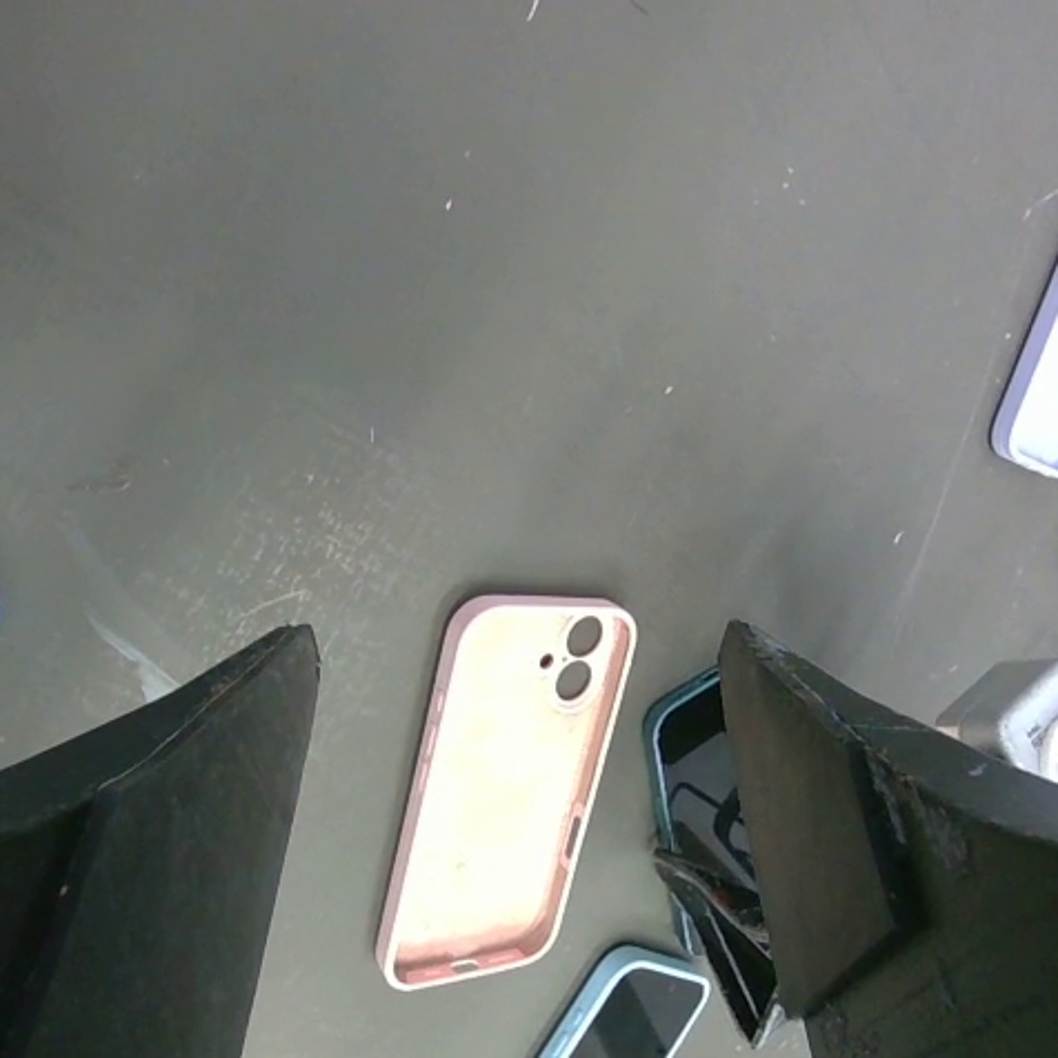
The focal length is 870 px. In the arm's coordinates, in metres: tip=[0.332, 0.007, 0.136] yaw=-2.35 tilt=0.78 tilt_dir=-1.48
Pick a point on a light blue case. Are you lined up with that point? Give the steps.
Light blue case: pixel (627, 956)
Where the gripper would land if it went straight down: (289, 497)
Offset right in the image ≈ 0.134 m
Offset up in the image ≈ -0.231 m
Image right, in the arm's axes = (cos(yaw), sin(yaw)) = (cos(-2.35), sin(-2.35)) = (-0.703, -0.711)
Image up, in the arm's axes = (-sin(yaw), cos(yaw)) = (0.711, -0.703)
Move = offset right × image right + offset up × image up = 0.134 × (-0.703, -0.711) + (-0.231) × (0.711, -0.703) = (-0.258, 0.067) m
Goal = tip + move = (0.332, 0.007) + (-0.258, 0.067) = (0.074, 0.074) m
Length of the move = √((-0.258)² + 0.067²) = 0.267 m
Lined up (within 0.02 m)? 0.267 ≥ 0.02, so no
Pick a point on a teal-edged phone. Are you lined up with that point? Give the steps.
Teal-edged phone: pixel (634, 1012)
Where the gripper would land if it went straight down: (289, 497)
Offset right in the image ≈ 0.138 m
Offset up in the image ≈ -0.262 m
Image right, in the arm's axes = (cos(yaw), sin(yaw)) = (cos(-2.35), sin(-2.35)) = (-0.703, -0.711)
Image up, in the arm's axes = (-sin(yaw), cos(yaw)) = (0.711, -0.703)
Move = offset right × image right + offset up × image up = 0.138 × (-0.703, -0.711) + (-0.262) × (0.711, -0.703) = (-0.283, 0.086) m
Goal = tip + move = (0.332, 0.007) + (-0.283, 0.086) = (0.049, 0.093) m
Length of the move = √((-0.283)² + 0.086²) = 0.296 m
Lined up (within 0.02 m)? 0.296 ≥ 0.02, so no
